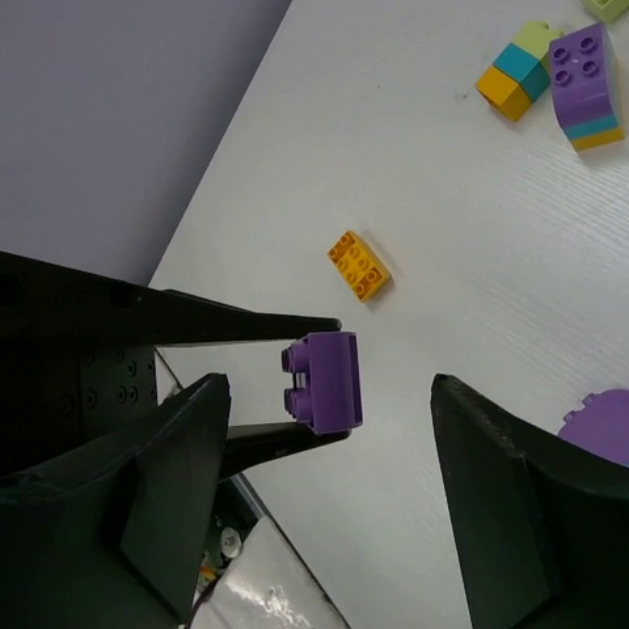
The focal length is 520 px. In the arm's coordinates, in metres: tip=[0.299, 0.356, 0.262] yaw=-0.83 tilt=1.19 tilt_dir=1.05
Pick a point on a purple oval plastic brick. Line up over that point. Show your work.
Purple oval plastic brick: pixel (616, 425)
Spot straight below the gripper: (565, 410)
Error right in the image ≈ 0.035 m
Error up in the image ≈ -0.010 m
Image right, in the arm's axes = (cos(yaw), sin(yaw)) = (cos(-0.83), sin(-0.83)) = (0.675, -0.738)
Image up, in the arm's axes = (-sin(yaw), cos(yaw)) = (0.738, 0.675)
Move = error right × image right + error up × image up = 0.035 × (0.675, -0.738) + (-0.010) × (0.738, 0.675) = (0.016, -0.033) m
Target = tip + move = (0.299, 0.356) + (0.016, -0.033) = (0.315, 0.323) m
Length of the move = √(0.016² + (-0.033)²) = 0.037 m
Lined up before moving (within 0.02 m)? 0.037 ≥ 0.02, so no
